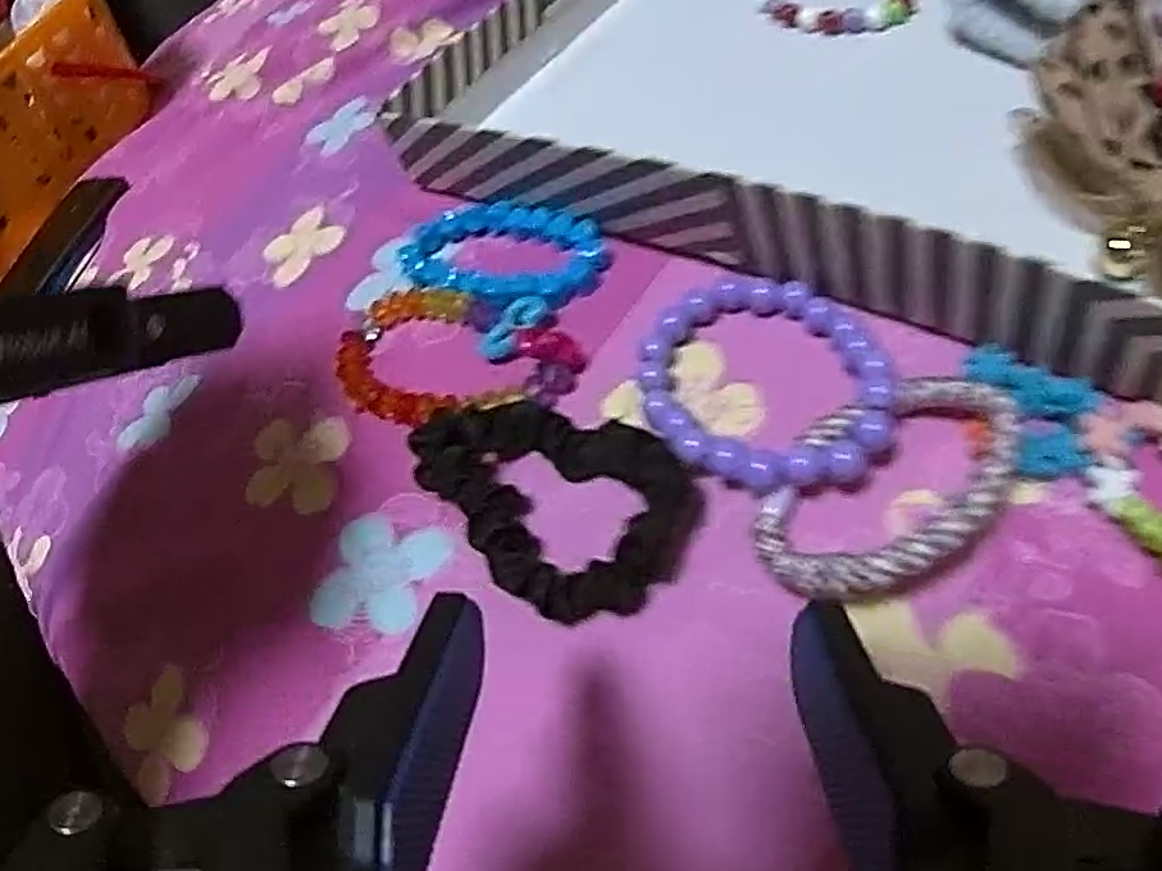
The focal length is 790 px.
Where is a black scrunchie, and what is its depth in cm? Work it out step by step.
Location: (460, 446)
Opposite edges: (482, 554), (642, 430)
Size in pixels = sqrt((642 - 482)^2 + (554 - 430)^2) = 202 px
Actual size ≈ 4.9 cm
Depth = focal length * actual size / size in pixels = 790 * 4.9 / 202 = 19.2 cm
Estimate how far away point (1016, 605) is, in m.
0.15
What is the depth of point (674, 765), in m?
0.15
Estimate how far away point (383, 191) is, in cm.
30.0
